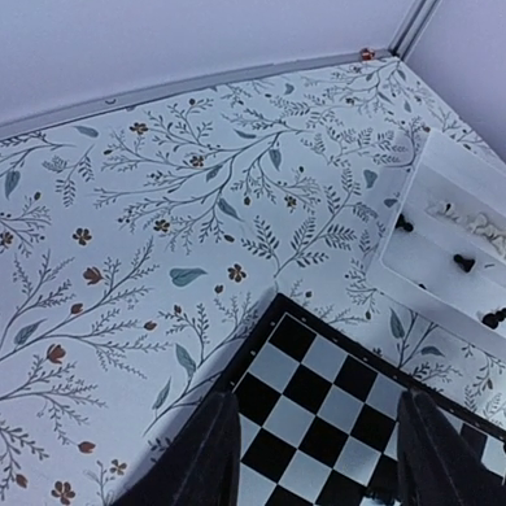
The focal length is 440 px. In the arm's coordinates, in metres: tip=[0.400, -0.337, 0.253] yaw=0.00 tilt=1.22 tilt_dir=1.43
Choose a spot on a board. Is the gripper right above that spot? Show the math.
Board: pixel (335, 397)
Where the gripper would land: (192, 477)
Error right in the picture ≈ 0.103 m
Error up in the picture ≈ 0.074 m
Picture right, in the arm's axes = (cos(yaw), sin(yaw)) = (cos(0.00), sin(0.00)) = (1.000, 0.000)
Picture up, in the arm's axes = (-sin(yaw), cos(yaw)) = (0.000, 1.000)
Move = error right · picture right + error up · picture up = 0.103 · (1.000, 0.000) + 0.074 · (0.000, 1.000) = (0.103, 0.074) m
Target = tip + move = (0.400, -0.337) + (0.103, 0.074) = (0.503, -0.263) m
Length of the move = √(0.103² + 0.074²) = 0.127 m
Lined up (within 0.02 m)? 0.127 ≥ 0.02, so no
